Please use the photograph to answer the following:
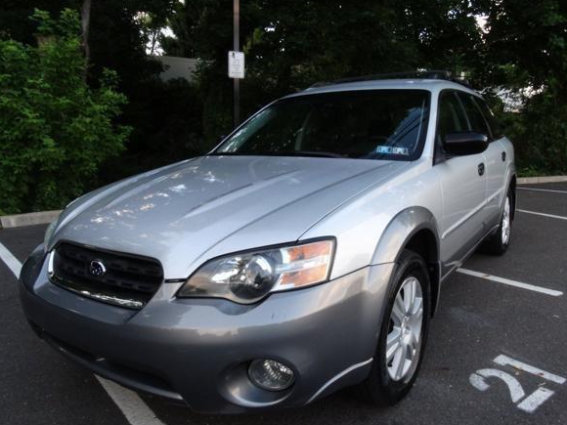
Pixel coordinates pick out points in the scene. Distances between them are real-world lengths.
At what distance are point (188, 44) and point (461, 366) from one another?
38.4 feet

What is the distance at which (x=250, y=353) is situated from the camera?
69.1 inches

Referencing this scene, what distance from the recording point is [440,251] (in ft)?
9.20

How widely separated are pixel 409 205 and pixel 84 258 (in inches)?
60.1

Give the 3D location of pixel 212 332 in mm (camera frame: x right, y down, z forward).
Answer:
(-251, 426, 1746)

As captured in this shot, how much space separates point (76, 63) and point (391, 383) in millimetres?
6463

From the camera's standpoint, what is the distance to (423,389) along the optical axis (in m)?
2.55

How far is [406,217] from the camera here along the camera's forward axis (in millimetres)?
2356

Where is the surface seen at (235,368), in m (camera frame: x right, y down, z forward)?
(-0.18, 0.57, 1.81)

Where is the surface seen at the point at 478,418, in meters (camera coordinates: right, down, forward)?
(0.91, 0.96, 2.30)

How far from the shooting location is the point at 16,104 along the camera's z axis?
635 cm

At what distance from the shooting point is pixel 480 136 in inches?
117

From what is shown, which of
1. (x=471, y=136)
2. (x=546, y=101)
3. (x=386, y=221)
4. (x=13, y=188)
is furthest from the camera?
(x=546, y=101)

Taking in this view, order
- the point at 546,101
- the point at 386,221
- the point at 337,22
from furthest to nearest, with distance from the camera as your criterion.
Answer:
the point at 546,101
the point at 337,22
the point at 386,221

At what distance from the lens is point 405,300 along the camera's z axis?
7.84 ft

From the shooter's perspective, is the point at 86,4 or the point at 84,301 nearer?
the point at 84,301

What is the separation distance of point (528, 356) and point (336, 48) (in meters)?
7.21

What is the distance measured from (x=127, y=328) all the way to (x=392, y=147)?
73.4 inches

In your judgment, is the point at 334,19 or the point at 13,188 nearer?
the point at 13,188

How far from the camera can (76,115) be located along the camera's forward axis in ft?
23.2

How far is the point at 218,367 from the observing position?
1.76 meters

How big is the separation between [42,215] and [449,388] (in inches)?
231

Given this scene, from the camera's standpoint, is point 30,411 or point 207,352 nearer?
point 207,352
